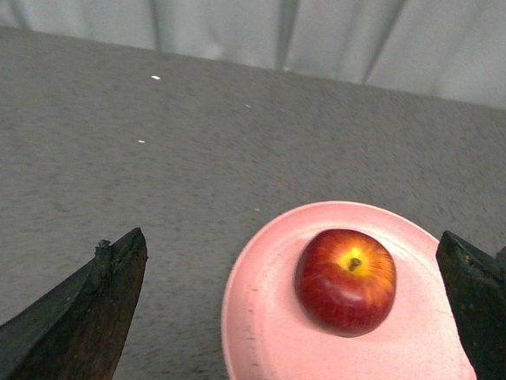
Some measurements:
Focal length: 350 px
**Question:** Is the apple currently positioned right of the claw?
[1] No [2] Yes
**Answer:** 2

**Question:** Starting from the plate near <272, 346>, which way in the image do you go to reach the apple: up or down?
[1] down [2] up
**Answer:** 2

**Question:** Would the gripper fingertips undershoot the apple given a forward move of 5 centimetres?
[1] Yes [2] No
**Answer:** 1

